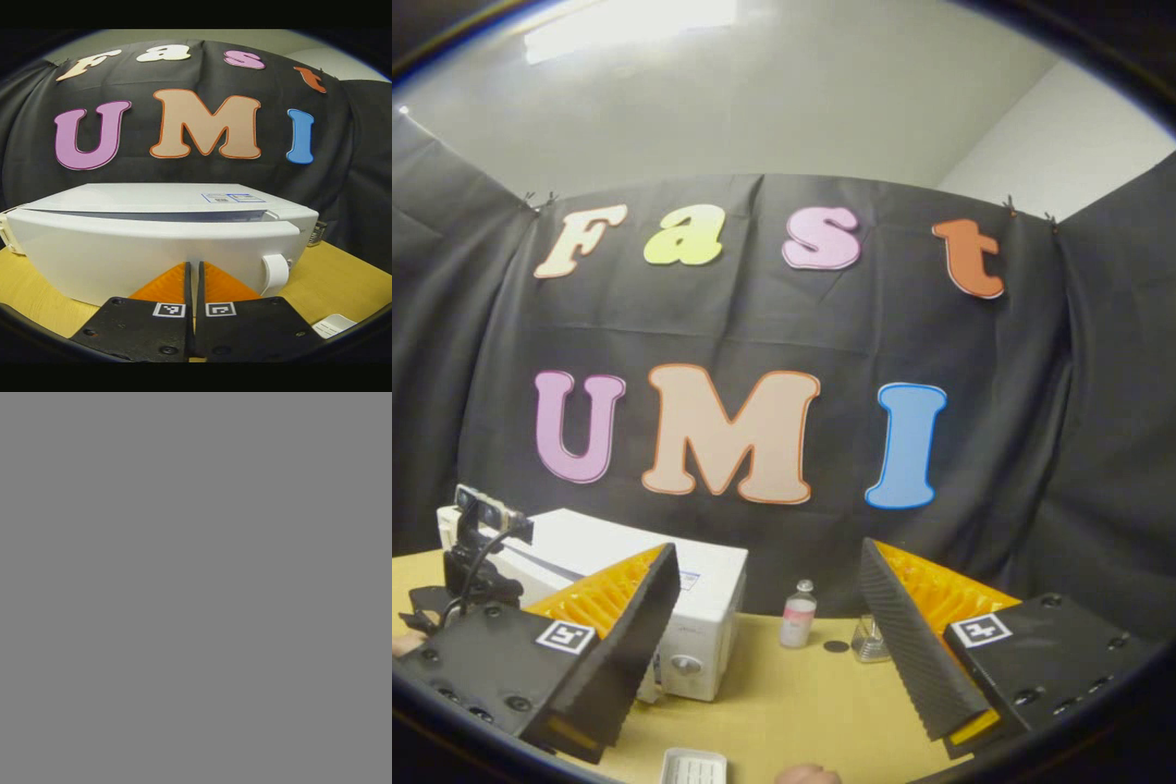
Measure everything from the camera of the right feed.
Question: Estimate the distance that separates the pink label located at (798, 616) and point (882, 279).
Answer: approx. 832 millimetres

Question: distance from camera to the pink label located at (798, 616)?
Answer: approx. 535 millimetres

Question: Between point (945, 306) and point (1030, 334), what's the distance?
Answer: approx. 244 millimetres

